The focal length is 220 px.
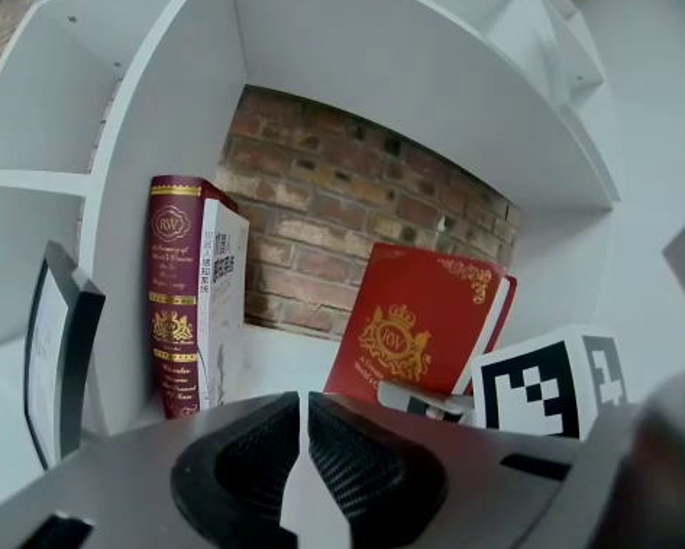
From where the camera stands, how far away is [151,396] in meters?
0.195

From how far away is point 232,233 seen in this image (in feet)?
0.772

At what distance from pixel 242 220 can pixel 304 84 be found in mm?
256

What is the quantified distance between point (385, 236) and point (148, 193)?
43.7cm

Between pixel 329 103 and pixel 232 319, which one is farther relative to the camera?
pixel 329 103

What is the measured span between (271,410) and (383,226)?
17.72 inches

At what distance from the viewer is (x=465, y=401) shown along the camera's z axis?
5.53 inches

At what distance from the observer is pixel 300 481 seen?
182 mm

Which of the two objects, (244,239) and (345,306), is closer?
(244,239)

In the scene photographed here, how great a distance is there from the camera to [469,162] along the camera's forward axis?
1.369ft

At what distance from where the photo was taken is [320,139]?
1.360 feet

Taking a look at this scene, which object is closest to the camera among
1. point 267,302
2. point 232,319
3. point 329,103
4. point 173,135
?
point 173,135

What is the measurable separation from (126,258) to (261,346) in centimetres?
28.3

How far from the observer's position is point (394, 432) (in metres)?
0.069

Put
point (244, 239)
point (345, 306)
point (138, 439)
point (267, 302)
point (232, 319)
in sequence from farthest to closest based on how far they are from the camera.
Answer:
point (345, 306), point (267, 302), point (244, 239), point (232, 319), point (138, 439)

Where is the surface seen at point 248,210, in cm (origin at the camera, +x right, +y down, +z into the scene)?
(-18.3, -12.9, 39.8)

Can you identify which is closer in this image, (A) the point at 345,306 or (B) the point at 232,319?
(B) the point at 232,319

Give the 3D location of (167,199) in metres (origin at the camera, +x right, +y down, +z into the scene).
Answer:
(-0.144, -0.066, 0.142)

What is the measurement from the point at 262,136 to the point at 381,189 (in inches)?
10.66

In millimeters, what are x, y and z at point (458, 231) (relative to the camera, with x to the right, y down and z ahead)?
(296, -110, 541)

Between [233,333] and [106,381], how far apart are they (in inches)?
7.12

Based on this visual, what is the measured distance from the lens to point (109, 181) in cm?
9.0

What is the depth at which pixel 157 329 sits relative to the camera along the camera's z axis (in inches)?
6.15
